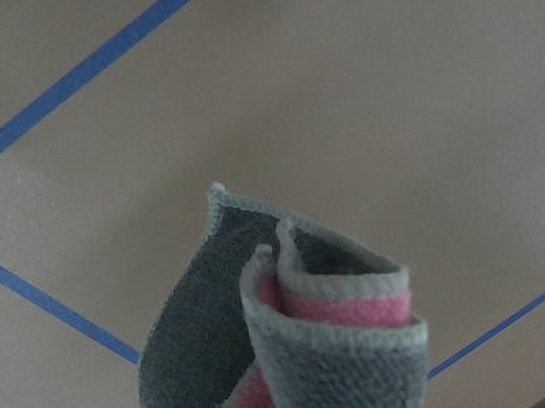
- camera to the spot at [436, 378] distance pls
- 57.3 cm.
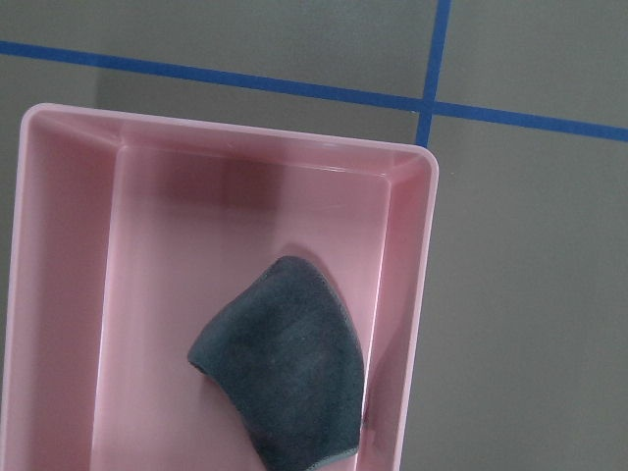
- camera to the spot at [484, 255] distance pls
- 36.7 cm.
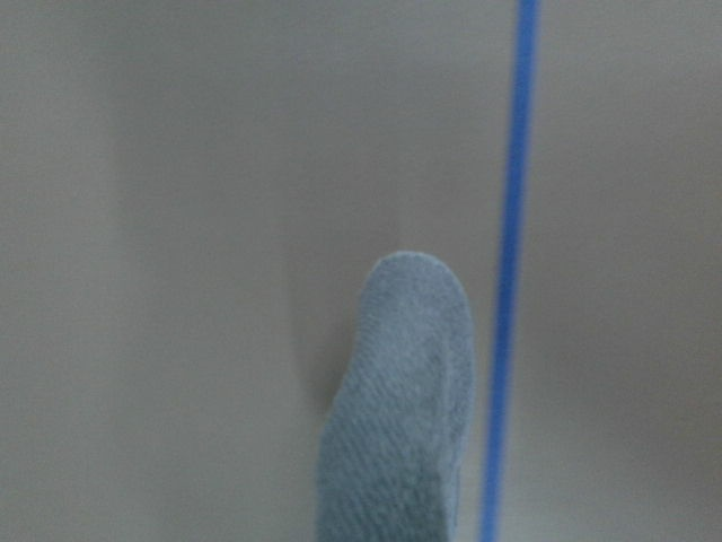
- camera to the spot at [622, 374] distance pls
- 28.0 cm.
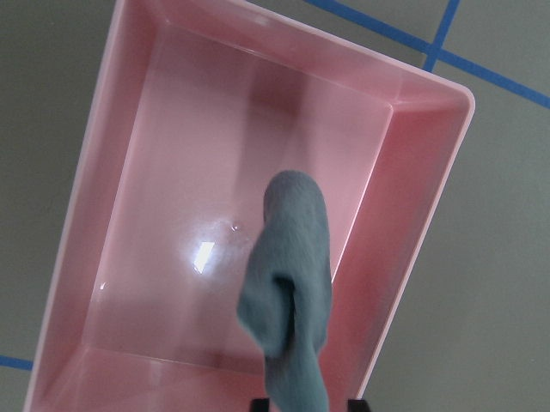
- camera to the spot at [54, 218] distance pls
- 34.5 cm.
